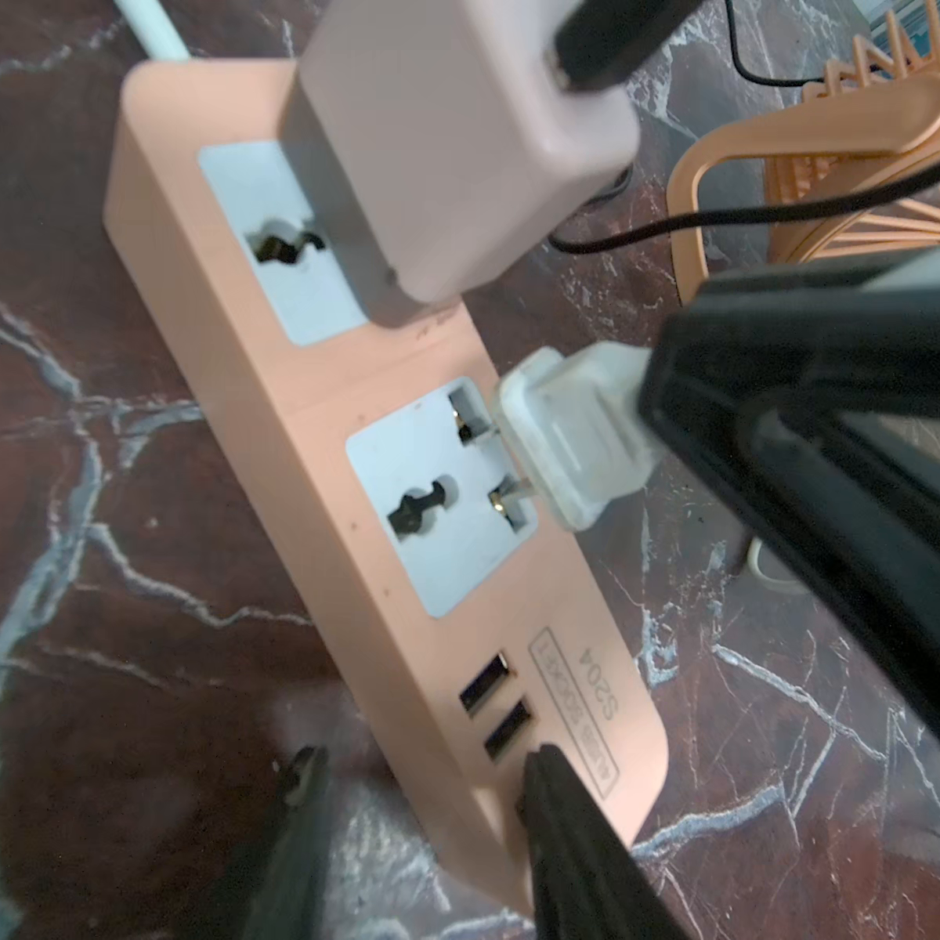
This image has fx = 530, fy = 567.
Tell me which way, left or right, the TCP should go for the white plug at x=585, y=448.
Right
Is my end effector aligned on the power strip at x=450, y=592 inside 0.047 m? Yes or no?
Yes
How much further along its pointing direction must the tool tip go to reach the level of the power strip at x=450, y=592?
1.3 cm
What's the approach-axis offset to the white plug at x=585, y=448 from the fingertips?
1.4 cm
